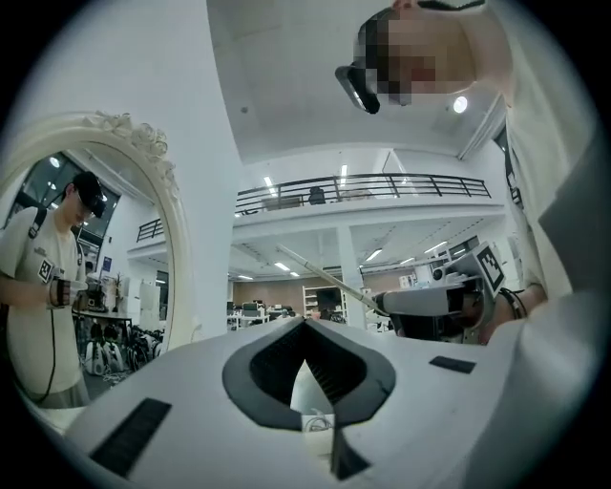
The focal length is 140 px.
Operator: Could you estimate how far the point at [289, 154] is from the camera?
A. 374 cm
B. 741 cm
Robot: A. 374 cm
Operator: Please tell me the depth of the point at [267, 180] as seen from the camera.
A. 454 cm
B. 215 cm
Robot: A. 454 cm
Operator: Tell me if the point at [324, 236] is nearer to the camera than 760 cm.
A. No
B. Yes
Robot: B. Yes
